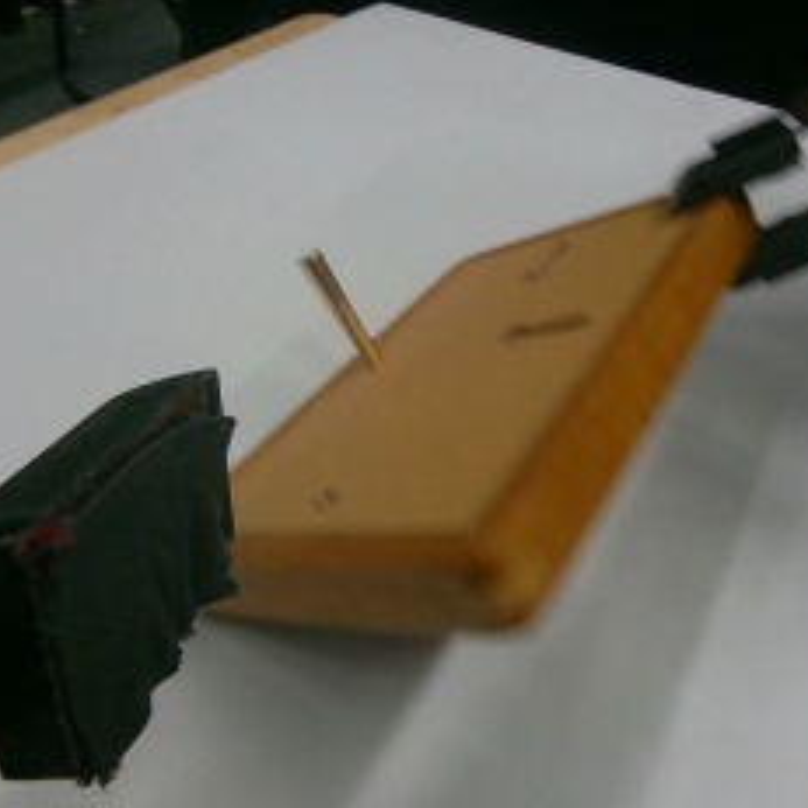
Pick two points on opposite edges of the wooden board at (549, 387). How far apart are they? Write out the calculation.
Actual span ≈ 16.7 cm
Endpoints: (298, 622), (743, 207)
Apparent span = sqrt((743 - 298)^2 + (622 - 207)^2) = 608 px
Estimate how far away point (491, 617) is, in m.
0.138
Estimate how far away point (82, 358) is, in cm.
27.4
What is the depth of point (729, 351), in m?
0.310
